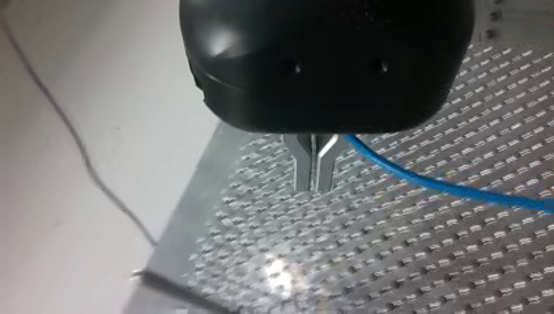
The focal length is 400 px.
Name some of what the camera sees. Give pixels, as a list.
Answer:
- cable (443,187)

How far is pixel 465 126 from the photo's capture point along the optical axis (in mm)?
413

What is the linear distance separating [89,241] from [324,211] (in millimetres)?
278

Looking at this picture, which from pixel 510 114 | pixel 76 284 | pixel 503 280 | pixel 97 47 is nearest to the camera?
pixel 503 280

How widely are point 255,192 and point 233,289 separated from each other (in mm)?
105

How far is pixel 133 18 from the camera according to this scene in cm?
66.1

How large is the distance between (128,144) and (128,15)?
0.27 meters

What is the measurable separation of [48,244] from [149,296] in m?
0.17

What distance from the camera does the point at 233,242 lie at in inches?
16.35

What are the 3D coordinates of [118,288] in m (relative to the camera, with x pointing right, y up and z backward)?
(-0.174, -0.127, -0.426)

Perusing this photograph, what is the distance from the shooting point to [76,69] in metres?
0.63

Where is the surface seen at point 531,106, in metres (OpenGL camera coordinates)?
(0.254, 0.064, -0.406)

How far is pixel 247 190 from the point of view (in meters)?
0.44

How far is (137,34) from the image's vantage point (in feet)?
2.09

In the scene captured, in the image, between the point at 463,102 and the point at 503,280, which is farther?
the point at 463,102

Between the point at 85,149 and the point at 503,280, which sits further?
the point at 85,149

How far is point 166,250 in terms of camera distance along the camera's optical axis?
16.96 inches

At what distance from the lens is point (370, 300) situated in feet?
1.16
